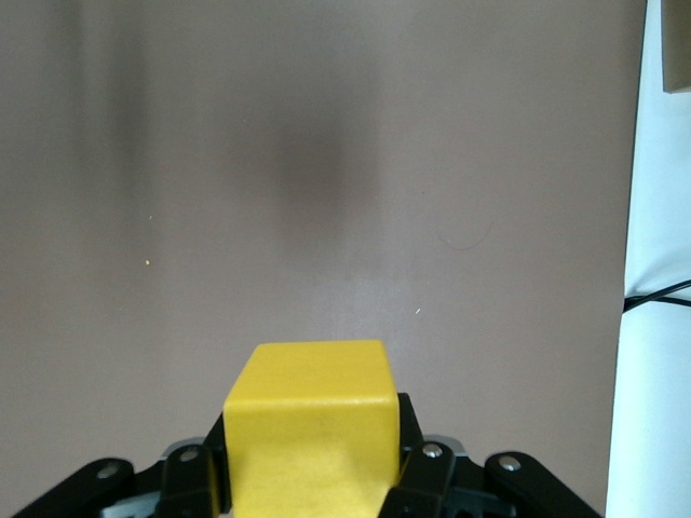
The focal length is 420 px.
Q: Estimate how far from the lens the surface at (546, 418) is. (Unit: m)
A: About 0.437 metres from the camera.
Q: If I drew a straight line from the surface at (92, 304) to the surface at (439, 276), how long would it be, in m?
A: My estimate is 0.347 metres.
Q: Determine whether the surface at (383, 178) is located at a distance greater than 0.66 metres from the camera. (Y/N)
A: N
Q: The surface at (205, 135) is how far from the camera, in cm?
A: About 39.6 centimetres from the camera.
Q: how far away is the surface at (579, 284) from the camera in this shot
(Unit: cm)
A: 42.1 centimetres or so.
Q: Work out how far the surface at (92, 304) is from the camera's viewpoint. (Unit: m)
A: 0.413 metres or so.
